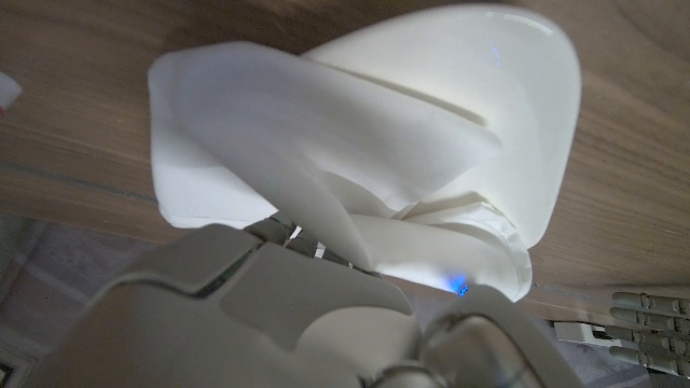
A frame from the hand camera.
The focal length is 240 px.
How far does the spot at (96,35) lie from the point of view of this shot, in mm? It's 103 millimeters away.
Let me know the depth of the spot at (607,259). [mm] Its depth is about 250 millimeters.
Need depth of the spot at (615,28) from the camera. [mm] About 77 millimeters.
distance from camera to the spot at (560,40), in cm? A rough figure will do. Roughly 8 centimeters from the viewpoint.
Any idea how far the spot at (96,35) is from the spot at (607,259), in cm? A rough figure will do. roughly 42 centimeters
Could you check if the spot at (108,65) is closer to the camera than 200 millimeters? Yes
